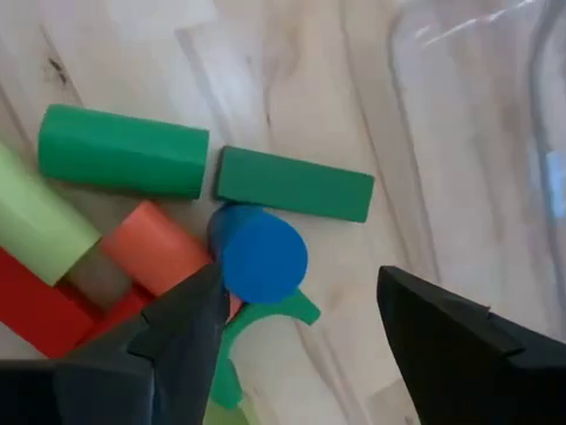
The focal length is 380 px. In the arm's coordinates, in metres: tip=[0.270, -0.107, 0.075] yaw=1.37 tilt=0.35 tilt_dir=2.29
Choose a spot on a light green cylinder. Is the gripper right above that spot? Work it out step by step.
Light green cylinder: at (10, 206)
Going straight down, the gripper lands at: (286, 264)
Offset right in the image ≈ -0.097 m
Offset up in the image ≈ 0.019 m
Image right, in the arm's axes = (cos(yaw), sin(yaw)) = (cos(1.37), sin(1.37)) = (0.199, 0.980)
Image up, in the arm's axes = (-sin(yaw), cos(yaw)) = (-0.980, 0.199)
Move = offset right × image right + offset up × image up = -0.097 × (0.199, 0.980) + 0.019 × (-0.980, 0.199) = (-0.038, -0.091) m
New position = tip + move = (0.270, -0.107) + (-0.038, -0.091) = (0.232, -0.198) m
Length of the move = √((-0.038)² + (-0.091)²) = 0.099 m
Lined up (within 0.02 m)? 0.099 ≥ 0.02, so no
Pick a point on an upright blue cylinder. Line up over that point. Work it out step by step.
Upright blue cylinder: at (260, 253)
Going straight down, the gripper lands at: (286, 264)
Offset right in the image ≈ -0.009 m
Offset up in the image ≈ 0.004 m
Image right, in the arm's axes = (cos(yaw), sin(yaw)) = (cos(1.37), sin(1.37)) = (0.199, 0.980)
Image up, in the arm's axes = (-sin(yaw), cos(yaw)) = (-0.980, 0.199)
Move = offset right × image right + offset up × image up = -0.009 × (0.199, 0.980) + 0.004 × (-0.980, 0.199) = (-0.006, -0.008) m
New position = tip + move = (0.270, -0.107) + (-0.006, -0.008) = (0.264, -0.115) m
Length of the move = √((-0.006)² + (-0.008)²) = 0.010 m
Lined up already (within 0.02 m)? 0.010 < 0.02, so yes
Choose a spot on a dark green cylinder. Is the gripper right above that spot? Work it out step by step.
Dark green cylinder: at (123, 150)
Going straight down, the gripper lands at: (286, 264)
Offset right in the image ≈ -0.056 m
Offset up in the image ≈ 0.040 m
Image right, in the arm's axes = (cos(yaw), sin(yaw)) = (cos(1.37), sin(1.37)) = (0.199, 0.980)
Image up, in the arm's axes = (-sin(yaw), cos(yaw)) = (-0.980, 0.199)
Move = offset right × image right + offset up × image up = -0.056 × (0.199, 0.980) + 0.040 × (-0.980, 0.199) = (-0.050, -0.047) m
New position = tip + move = (0.270, -0.107) + (-0.050, -0.047) = (0.220, -0.154) m
Length of the move = √((-0.050)² + (-0.047)²) = 0.069 m
Lined up (within 0.02 m)? 0.069 ≥ 0.02, so no
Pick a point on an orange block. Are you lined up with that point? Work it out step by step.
Orange block: at (156, 246)
Going straight down, the gripper lands at: (286, 264)
Offset right in the image ≈ -0.045 m
Offset up in the image ≈ 0.003 m
Image right, in the arm's axes = (cos(yaw), sin(yaw)) = (cos(1.37), sin(1.37)) = (0.199, 0.980)
Image up, in the arm's axes = (-sin(yaw), cos(yaw)) = (-0.980, 0.199)
Move = offset right × image right + offset up × image up = -0.045 × (0.199, 0.980) + 0.003 × (-0.980, 0.199) = (-0.012, -0.044) m
New position = tip + move = (0.270, -0.107) + (-0.012, -0.044) = (0.258, -0.151) m
Length of the move = √((-0.012)² + (-0.044)²) = 0.046 m
Lined up (within 0.02 m)? 0.046 ≥ 0.02, so no
